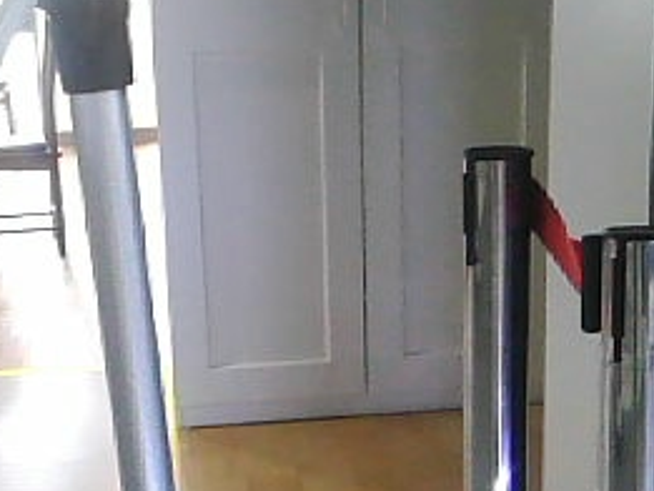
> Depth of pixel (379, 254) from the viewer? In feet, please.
8.2
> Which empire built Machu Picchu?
The Inca Empire built Machu Picchu in the 15th century.
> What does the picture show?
A pale panelled double door or cabinet stands behind two shiny barrier posts joined by a red strap, with a slanted metal pole on the left and part of a dark chair in a bright area.
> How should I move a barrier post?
Keep it upright and support its weight.
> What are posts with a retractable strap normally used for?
They are used to guide queues or block off an area.
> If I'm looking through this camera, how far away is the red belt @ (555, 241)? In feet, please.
3.2
